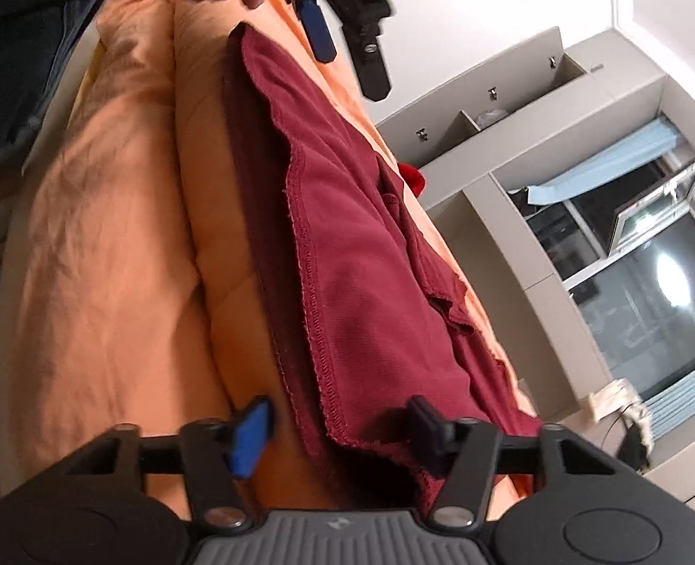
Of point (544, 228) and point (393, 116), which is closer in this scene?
point (393, 116)

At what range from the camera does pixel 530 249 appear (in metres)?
1.828

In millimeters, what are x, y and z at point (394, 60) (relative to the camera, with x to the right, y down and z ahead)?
(256, -1203, 1844)

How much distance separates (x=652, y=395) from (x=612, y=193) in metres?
1.423

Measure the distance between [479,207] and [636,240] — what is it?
1.229 meters

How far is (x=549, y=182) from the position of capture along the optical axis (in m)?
2.212

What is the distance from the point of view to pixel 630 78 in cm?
171.5

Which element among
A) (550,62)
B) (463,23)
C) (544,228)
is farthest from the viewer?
(544,228)

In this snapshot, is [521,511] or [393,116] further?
[393,116]

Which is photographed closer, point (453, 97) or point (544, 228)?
point (453, 97)

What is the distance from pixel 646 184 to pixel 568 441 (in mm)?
3024

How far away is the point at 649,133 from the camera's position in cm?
196.7

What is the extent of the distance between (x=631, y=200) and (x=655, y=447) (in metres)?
1.351

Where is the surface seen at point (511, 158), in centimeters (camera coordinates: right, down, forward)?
(92.5, -71.7, 198.5)

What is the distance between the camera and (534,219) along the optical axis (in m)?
2.483

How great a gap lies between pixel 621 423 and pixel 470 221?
1.512m

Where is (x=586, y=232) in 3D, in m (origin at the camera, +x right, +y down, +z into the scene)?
(1.628, -0.373, 2.277)

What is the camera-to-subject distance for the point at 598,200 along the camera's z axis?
2.277 m

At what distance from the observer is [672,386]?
1.597 m

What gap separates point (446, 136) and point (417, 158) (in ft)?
0.826

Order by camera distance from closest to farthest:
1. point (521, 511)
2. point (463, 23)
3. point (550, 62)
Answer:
point (521, 511) < point (463, 23) < point (550, 62)

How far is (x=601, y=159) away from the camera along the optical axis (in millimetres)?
2084

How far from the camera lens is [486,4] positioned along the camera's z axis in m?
1.626
